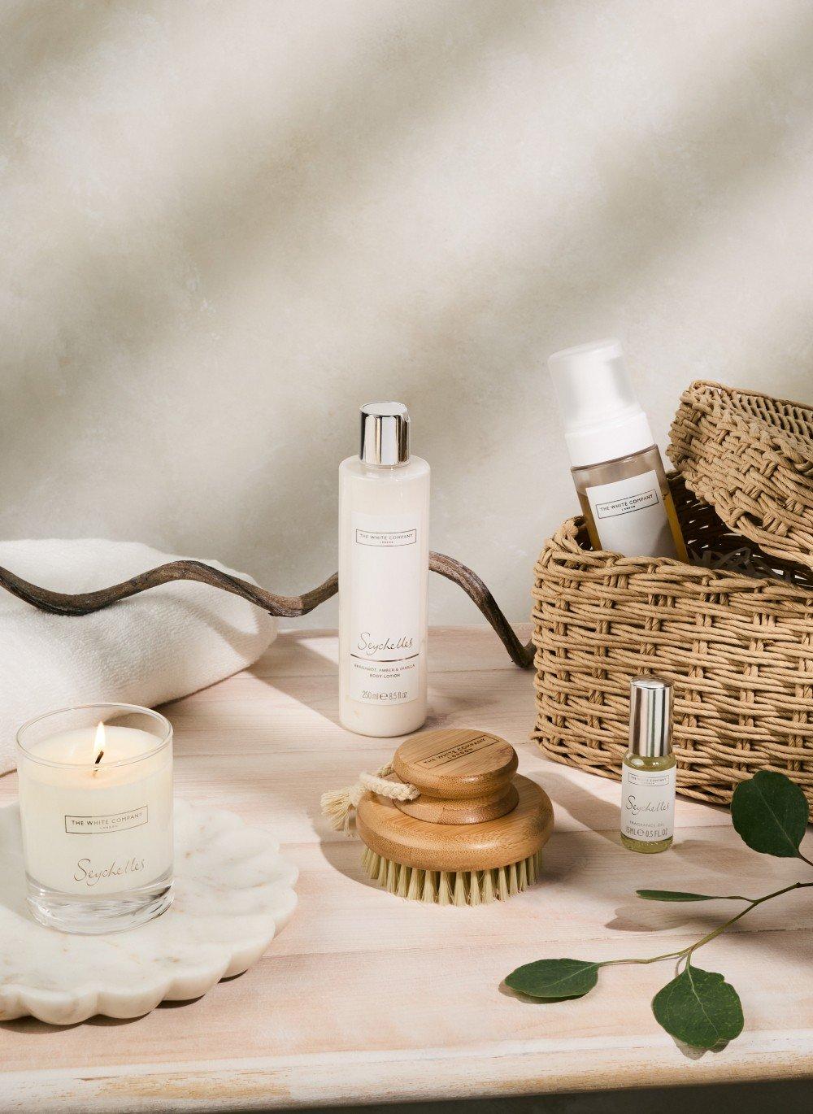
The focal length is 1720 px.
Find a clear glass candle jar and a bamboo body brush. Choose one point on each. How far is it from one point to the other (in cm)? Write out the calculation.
Clear glass candle jar: at (97, 815), depth ≈ 81.9 cm
Bamboo body brush: at (449, 819), depth ≈ 87.2 cm
Difference in the image plane ≈ 16.9 cm
Depth difference = 87.2 - 81.9 = 5.3 cm
Straight-line distance = √(difference in the image plane² + depth difference²) = √(16.9² + 5.3²) = 17.7 cm
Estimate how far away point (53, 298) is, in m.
1.392
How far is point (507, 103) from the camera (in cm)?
135.4
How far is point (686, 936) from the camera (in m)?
0.862
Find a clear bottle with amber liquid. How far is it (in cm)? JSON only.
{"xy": [615, 456], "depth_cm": 99.8}
